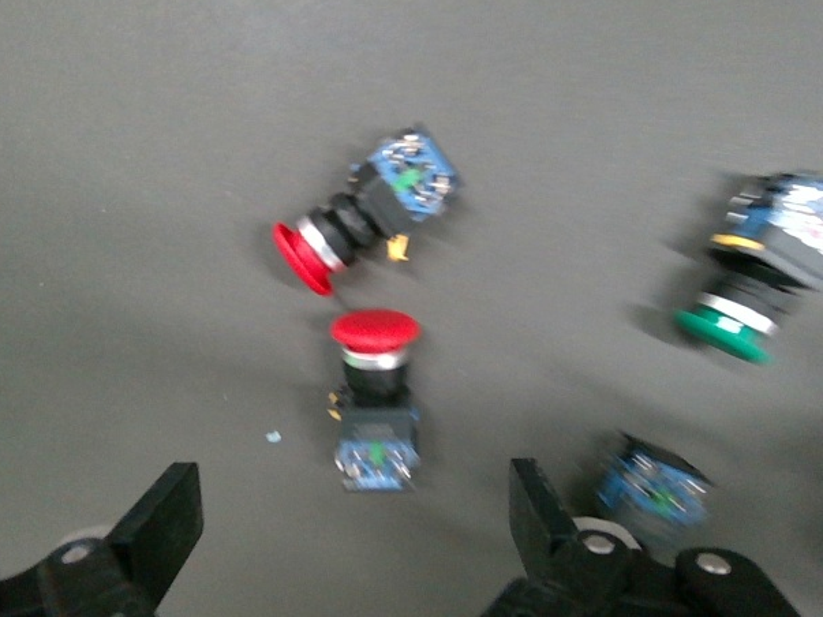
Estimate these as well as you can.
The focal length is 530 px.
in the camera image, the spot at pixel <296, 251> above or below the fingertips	above
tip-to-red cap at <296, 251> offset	2.8 cm to the left, then 7.5 cm up, then 6.1 cm forward
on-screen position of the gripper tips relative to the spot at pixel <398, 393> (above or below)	below
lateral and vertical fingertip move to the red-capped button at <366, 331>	0.0 cm to the right, then 4.2 cm up
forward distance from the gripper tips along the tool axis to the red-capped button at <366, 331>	6.5 cm
